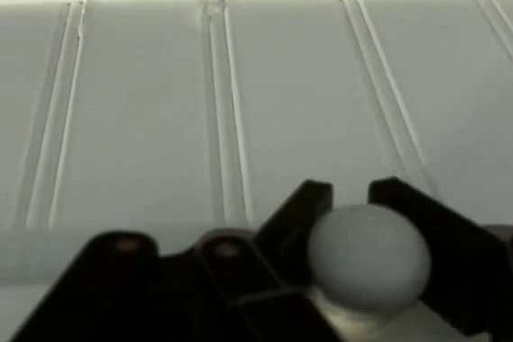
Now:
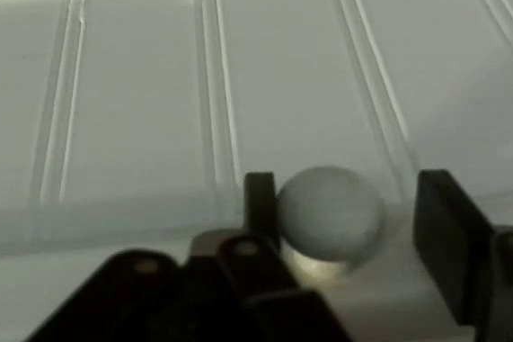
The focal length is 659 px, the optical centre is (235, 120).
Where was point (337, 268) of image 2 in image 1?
[370, 321]
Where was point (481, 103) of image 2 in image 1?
[507, 148]
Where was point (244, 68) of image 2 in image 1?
[256, 96]
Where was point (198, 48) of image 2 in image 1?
[205, 71]
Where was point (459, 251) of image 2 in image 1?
on the gripper
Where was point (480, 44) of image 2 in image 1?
[502, 89]
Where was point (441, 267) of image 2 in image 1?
on the gripper
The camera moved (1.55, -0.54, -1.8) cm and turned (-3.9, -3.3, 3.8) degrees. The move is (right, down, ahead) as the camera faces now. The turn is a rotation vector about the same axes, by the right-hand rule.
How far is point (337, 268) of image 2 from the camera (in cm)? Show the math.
In image 1: (370, 321)
Lens distortion: small
Without the rotation = (370, 321) rotated by (3.9, 3.3, -3.8) degrees = (419, 265)
Shift in x = 419 − 337 = 82 px
Pixels from centre = 419 − 235 = 184 px
Depth = (focal length × move right − pixels from centre × move ahead) ÷ shift = (659 × 1.55 − 184 × (-1.8)) ÷ 82 = (1021.45 − (-331.2)) ÷ 82 = 1352.65 ÷ 82 = 16.5 cm
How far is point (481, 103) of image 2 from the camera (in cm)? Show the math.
In image 1: (507, 148)
Lens distortion: small
Without the rotation = (507, 148) rotated by (3.9, 3.3, -3.8) degrees = (552, 83)
Shift in x = 552 − 481 = 71 px
Pixels from centre = 552 − 235 = 317 px
Depth = (focal length × move right − pixels from centre × move ahead) ÷ shift = (659 × 1.55 − 317 × (-1.8)) ÷ 71 = (1021.45 − (-570.6)) ÷ 71 = 1592.05 ÷ 71 = 22.4 cm
